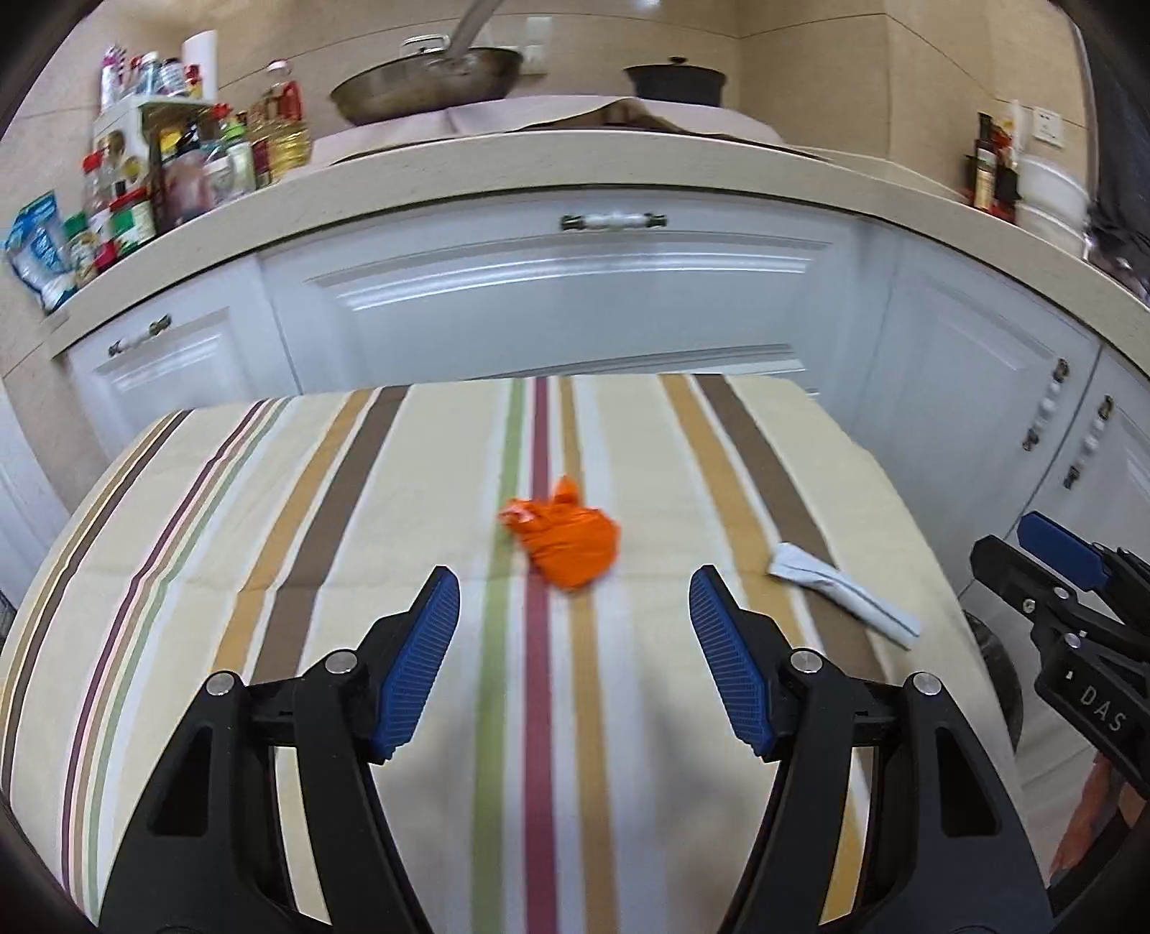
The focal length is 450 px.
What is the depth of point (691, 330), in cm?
54.5
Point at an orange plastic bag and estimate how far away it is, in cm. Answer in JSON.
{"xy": [568, 539], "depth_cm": 19.9}
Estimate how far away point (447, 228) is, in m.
0.396
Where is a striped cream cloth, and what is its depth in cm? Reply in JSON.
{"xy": [573, 783], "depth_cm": 13.9}
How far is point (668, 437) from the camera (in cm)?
31.0
